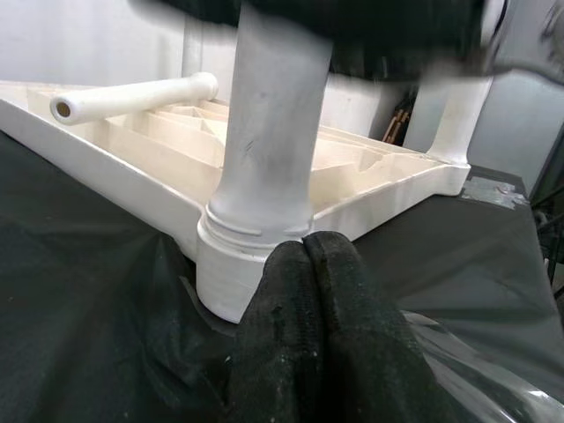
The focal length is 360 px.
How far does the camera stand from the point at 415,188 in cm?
33.2

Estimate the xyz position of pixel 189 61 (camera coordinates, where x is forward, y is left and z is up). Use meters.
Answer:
(0.538, 0.144, 0.226)

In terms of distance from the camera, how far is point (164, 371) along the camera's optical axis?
12.6cm

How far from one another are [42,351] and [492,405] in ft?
0.549

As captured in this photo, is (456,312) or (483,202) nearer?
(456,312)

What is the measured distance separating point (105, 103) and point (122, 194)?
0.121m

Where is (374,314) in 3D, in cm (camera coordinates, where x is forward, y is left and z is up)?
(6.3, -1.6, -1.8)

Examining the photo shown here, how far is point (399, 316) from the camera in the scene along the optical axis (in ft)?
0.214

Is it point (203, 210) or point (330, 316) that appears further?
point (203, 210)

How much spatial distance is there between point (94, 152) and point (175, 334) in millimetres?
158

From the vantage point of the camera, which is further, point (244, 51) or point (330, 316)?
point (244, 51)

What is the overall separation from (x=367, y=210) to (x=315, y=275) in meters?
0.184

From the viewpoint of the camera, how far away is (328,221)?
0.209 m

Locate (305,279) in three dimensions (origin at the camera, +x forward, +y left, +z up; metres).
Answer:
(0.072, -0.004, -0.014)

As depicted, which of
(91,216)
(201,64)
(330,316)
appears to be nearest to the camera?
(330,316)

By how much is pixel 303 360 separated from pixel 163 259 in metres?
0.142

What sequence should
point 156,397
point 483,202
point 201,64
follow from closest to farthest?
point 156,397 → point 483,202 → point 201,64

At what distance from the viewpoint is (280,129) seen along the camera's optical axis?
134 millimetres

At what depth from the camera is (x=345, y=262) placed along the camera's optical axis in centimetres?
7.7

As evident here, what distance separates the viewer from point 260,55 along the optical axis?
0.409 ft

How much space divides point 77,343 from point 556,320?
0.242 meters

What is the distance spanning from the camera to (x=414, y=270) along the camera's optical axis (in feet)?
0.752

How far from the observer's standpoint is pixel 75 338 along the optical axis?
0.429ft
